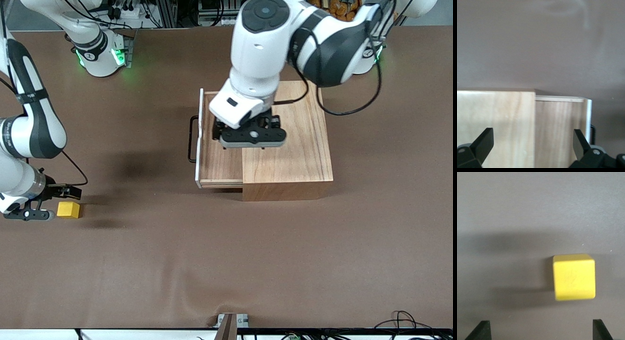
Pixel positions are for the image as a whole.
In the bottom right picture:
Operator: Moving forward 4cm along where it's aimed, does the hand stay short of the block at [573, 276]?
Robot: yes
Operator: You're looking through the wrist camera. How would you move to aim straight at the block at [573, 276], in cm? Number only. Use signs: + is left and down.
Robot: (-3.7, -3.4)
